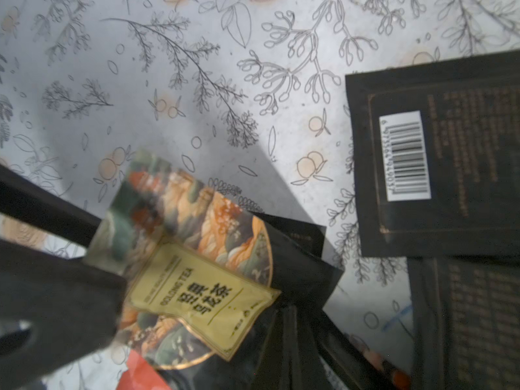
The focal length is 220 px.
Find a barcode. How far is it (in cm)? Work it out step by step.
Pixel: (405, 164)
Endpoints: (400, 113), (409, 200)
Apparent span = sqrt((409 - 400)**2 + (200 - 113)**2) = 87 px
Actual span ~ 3.6 cm
Depth = focal length * actual span / apparent span = 220 * 3.6 / 87 = 9.1 cm
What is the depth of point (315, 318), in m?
0.10
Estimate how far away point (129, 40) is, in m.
0.13
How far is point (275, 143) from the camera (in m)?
0.11
